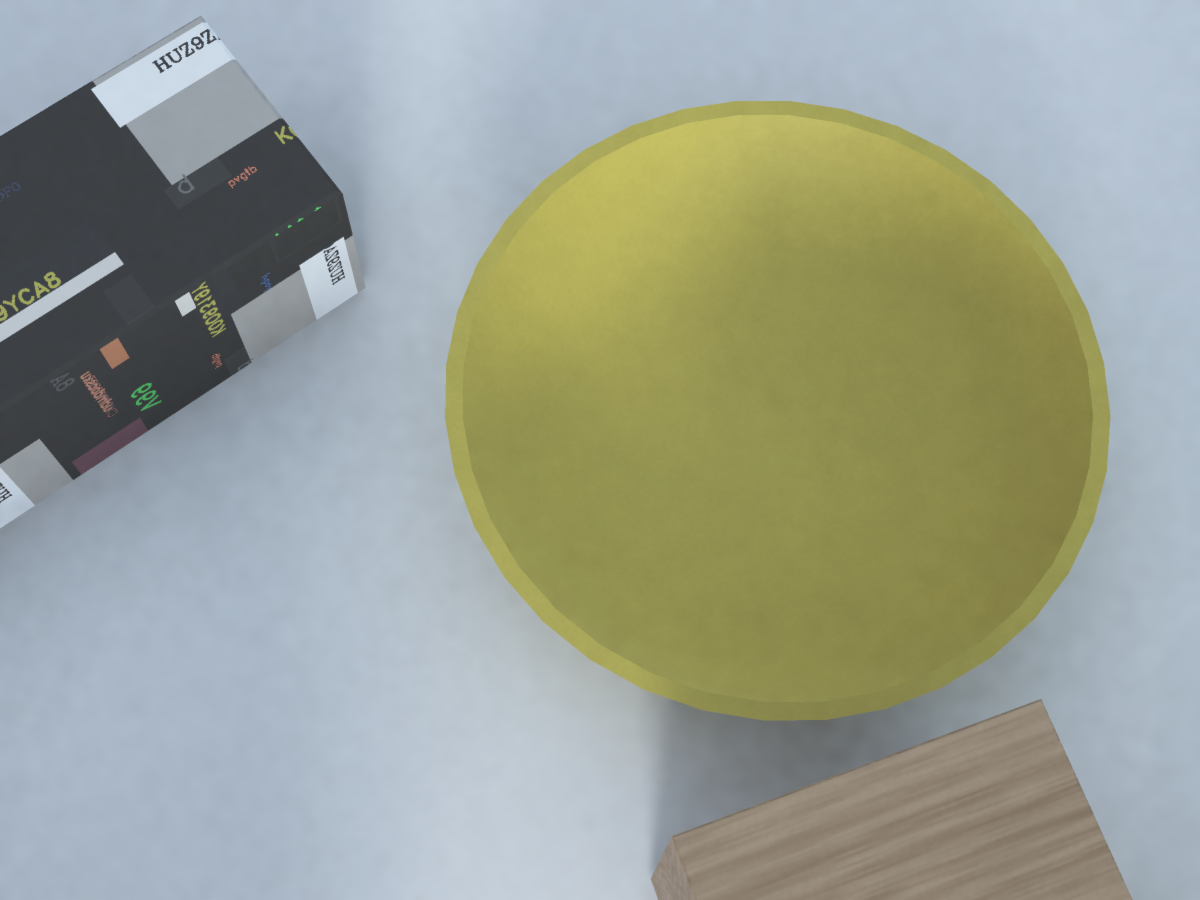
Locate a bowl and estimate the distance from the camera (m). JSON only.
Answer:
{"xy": [777, 410], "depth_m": 0.318}

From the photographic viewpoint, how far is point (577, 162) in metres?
0.311

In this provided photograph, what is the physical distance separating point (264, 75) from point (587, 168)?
7.6cm

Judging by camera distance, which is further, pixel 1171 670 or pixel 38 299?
pixel 1171 670

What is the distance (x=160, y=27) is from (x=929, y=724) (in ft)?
0.664

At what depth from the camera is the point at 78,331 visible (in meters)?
0.282

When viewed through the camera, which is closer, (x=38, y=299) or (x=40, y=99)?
(x=38, y=299)

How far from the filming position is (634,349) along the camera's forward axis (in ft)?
1.054

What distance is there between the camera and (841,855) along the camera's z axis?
0.784 ft

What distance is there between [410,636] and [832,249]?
0.350ft

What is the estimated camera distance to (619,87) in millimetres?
345

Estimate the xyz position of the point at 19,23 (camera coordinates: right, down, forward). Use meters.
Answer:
(-0.116, -0.086, 0.347)

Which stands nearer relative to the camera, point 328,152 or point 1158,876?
point 1158,876

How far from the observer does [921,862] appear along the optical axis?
0.784 feet

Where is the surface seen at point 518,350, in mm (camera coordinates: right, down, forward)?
(-15, -18, 310)

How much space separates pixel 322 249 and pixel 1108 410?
139 mm

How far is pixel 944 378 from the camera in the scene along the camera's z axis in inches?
12.56

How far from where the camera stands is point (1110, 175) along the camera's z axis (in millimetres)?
341
